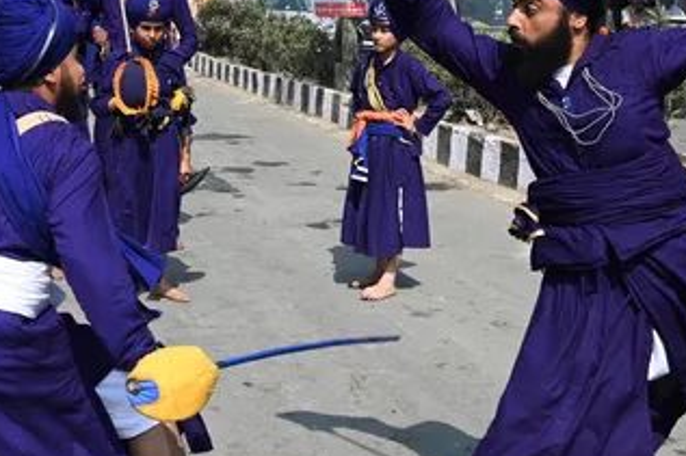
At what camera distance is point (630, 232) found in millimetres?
3579

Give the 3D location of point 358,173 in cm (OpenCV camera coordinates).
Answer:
(8, -30, 767)

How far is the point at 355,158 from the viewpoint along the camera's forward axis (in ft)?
25.5

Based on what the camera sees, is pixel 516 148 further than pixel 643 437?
Yes

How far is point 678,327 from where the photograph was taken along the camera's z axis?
363cm

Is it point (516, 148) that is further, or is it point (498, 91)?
point (516, 148)

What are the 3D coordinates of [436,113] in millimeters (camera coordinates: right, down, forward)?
(507, -625, 7473)

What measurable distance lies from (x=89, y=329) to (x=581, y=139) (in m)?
1.41

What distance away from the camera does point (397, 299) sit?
7.39 m

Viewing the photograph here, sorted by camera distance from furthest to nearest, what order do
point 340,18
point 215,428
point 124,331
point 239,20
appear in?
point 239,20 > point 340,18 > point 215,428 > point 124,331

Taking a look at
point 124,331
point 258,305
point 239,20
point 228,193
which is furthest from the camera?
point 239,20

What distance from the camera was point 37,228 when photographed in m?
3.45

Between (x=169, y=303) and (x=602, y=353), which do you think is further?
(x=169, y=303)

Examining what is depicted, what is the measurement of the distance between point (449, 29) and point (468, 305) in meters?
3.58

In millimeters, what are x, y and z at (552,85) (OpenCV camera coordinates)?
(557, -379, 3639)

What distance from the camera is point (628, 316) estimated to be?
3.58m

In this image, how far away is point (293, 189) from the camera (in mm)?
11083

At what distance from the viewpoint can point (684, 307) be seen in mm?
3621

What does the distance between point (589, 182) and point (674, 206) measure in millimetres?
241

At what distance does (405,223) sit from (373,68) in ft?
2.89

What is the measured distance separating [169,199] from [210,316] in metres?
0.75

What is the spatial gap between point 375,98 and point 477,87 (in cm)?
382

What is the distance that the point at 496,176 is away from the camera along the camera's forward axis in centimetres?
1144
